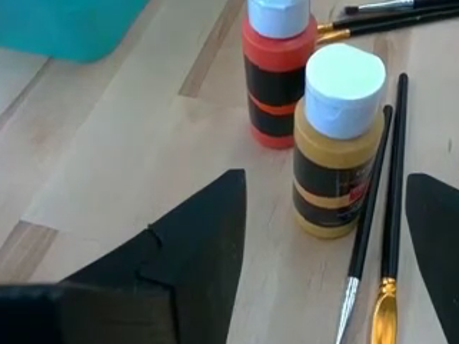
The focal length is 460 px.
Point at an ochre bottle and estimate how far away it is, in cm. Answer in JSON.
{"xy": [336, 113], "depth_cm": 15.9}
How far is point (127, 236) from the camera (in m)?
0.227
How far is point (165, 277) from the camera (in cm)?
6.0
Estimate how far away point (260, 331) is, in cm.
20.1
